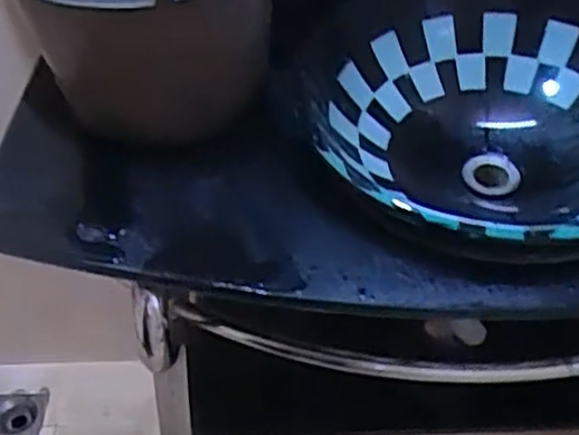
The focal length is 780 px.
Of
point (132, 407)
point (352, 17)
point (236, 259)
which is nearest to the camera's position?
point (236, 259)

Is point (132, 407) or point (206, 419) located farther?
point (132, 407)

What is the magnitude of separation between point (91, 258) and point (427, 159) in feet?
1.234

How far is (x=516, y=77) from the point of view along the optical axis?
3.022 ft

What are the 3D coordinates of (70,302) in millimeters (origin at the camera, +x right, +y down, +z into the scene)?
(-416, 164, 1538)

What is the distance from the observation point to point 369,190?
683mm

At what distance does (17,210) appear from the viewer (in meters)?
0.740

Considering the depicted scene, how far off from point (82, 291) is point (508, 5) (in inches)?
38.21

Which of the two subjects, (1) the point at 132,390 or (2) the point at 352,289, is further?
(1) the point at 132,390

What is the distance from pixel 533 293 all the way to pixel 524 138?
300 millimetres

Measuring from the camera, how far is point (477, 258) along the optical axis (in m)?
0.653

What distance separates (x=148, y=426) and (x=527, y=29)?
0.980 metres

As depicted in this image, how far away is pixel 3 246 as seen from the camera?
72.6 centimetres

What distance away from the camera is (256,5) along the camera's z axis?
2.272 ft

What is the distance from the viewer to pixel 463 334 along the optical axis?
42.44 inches

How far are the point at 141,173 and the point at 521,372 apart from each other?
1.419 feet

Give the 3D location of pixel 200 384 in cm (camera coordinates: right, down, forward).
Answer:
(-10.8, 20.4, 96.5)

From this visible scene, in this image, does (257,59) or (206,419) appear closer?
(257,59)

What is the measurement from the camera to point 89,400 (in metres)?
1.519

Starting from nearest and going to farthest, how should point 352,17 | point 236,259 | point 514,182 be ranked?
1. point 236,259
2. point 514,182
3. point 352,17

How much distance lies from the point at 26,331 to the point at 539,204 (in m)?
1.174

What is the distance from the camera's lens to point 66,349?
1.615 meters

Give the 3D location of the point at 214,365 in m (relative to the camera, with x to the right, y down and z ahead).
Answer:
(-0.089, 0.176, 0.936)
